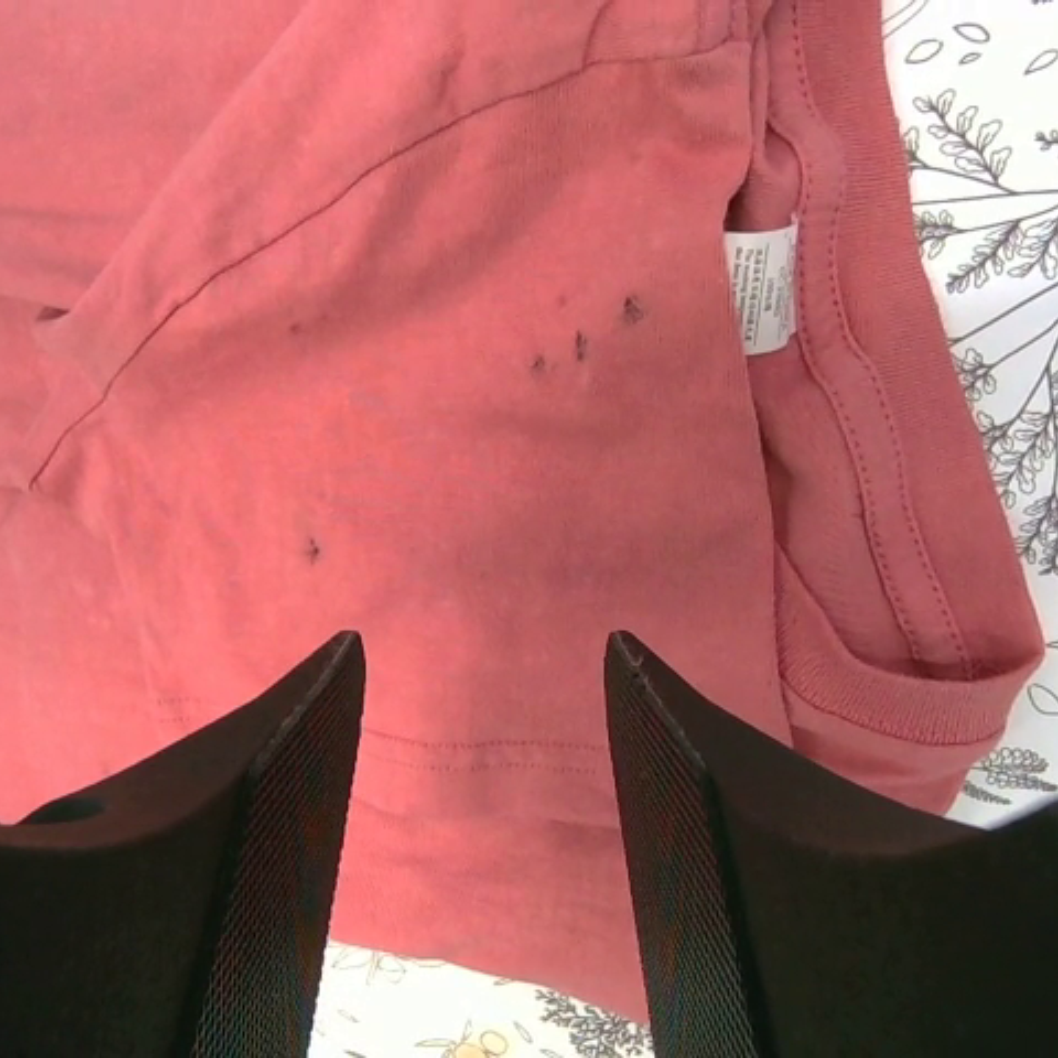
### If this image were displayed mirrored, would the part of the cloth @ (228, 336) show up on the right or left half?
right

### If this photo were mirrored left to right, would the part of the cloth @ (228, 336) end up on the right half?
yes

